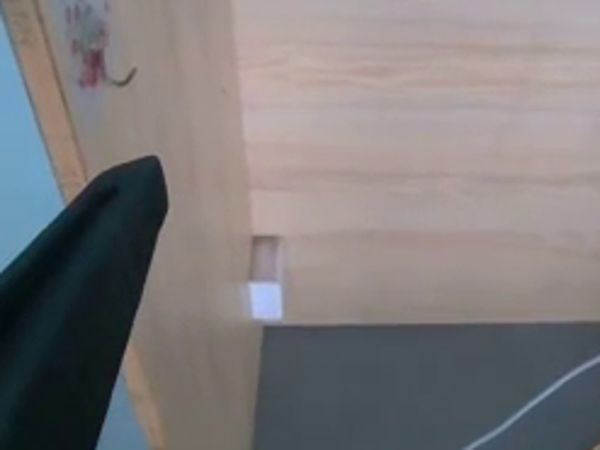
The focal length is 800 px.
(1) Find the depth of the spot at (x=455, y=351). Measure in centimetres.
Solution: The camera is separated from the spot at (x=455, y=351) by 119.9 centimetres.
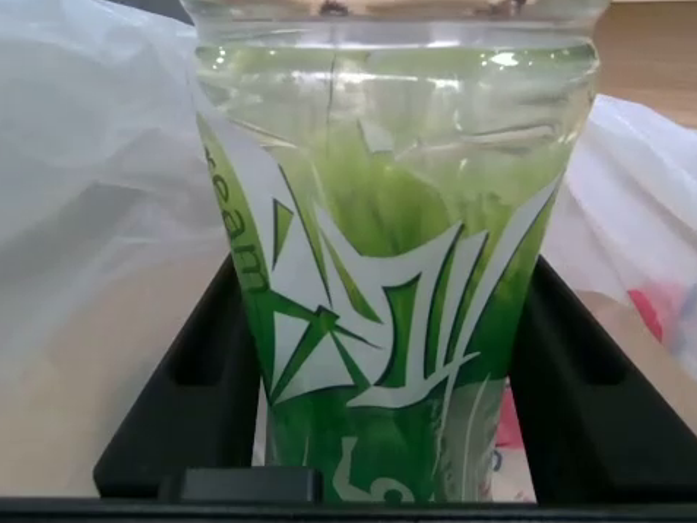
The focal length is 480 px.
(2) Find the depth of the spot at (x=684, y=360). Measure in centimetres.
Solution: The camera is separated from the spot at (x=684, y=360) by 18.5 centimetres.
